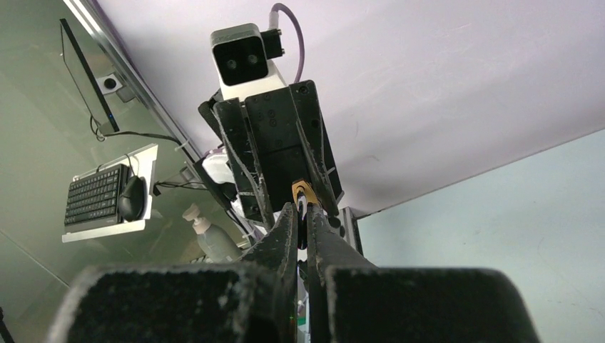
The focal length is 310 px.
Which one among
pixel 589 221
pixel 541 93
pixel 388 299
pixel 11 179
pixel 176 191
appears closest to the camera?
pixel 388 299

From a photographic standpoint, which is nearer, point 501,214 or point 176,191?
point 501,214

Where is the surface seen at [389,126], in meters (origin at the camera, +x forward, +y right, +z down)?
(0.765, 0.212, -0.114)

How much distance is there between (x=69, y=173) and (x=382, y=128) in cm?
96.7

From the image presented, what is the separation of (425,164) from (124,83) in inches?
30.06

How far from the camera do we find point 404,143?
0.786 m

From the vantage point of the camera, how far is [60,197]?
1020mm

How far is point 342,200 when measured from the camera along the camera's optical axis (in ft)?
2.891

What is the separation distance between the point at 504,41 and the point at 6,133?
1349mm

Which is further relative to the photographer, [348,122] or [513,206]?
[348,122]

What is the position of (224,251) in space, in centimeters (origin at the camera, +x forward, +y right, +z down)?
(87.7, -23.1, 22.6)

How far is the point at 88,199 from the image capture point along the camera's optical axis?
2.590ft

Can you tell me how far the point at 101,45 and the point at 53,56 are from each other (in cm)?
25.2

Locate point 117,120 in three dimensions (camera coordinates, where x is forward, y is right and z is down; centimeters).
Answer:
(75.2, -46.3, -12.9)

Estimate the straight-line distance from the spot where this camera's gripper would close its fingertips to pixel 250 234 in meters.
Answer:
0.786

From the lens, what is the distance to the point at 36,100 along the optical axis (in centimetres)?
84.6

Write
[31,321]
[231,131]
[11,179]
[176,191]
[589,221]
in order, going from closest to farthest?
1. [231,131]
2. [589,221]
3. [176,191]
4. [11,179]
5. [31,321]

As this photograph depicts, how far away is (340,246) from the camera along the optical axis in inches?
3.56

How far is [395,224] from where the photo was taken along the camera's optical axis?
0.740 m

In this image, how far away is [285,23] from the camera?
65.0cm

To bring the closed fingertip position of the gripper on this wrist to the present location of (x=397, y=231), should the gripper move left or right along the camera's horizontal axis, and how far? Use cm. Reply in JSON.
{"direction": "right", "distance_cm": 21.7}

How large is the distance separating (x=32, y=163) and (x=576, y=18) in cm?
148.6

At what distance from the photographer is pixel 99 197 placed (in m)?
0.755

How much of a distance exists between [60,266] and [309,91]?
58.15 inches

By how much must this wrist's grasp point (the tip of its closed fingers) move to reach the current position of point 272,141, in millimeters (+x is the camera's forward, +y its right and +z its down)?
(107, -27, -43)

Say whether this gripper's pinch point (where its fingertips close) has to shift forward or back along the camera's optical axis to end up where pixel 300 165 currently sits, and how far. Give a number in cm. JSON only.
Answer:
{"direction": "forward", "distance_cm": 10.9}
